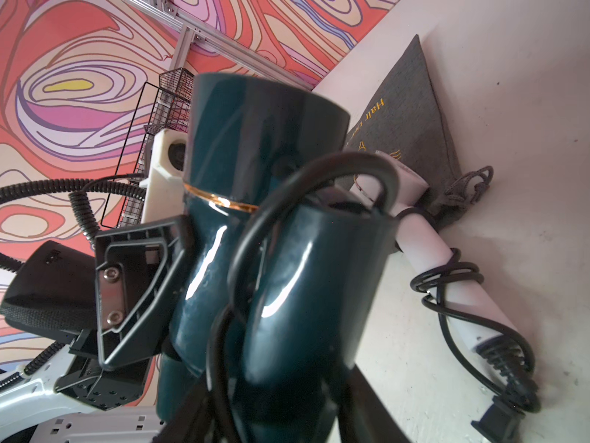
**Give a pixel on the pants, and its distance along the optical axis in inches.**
I can't tell, because I don't see any pants.

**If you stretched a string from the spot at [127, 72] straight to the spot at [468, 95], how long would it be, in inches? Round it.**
29 inches

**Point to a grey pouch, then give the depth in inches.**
[411, 115], 13 inches

